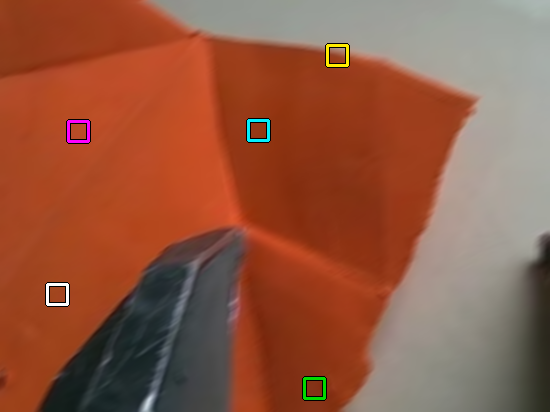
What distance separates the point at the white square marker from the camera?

12.2 centimetres

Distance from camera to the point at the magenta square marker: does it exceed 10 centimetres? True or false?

True

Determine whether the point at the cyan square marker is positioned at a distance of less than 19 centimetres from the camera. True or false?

True

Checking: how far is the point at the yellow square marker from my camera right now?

12.4 centimetres

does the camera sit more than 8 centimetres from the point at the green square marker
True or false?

True

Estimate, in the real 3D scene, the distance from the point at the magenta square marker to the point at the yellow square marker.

5.8 centimetres

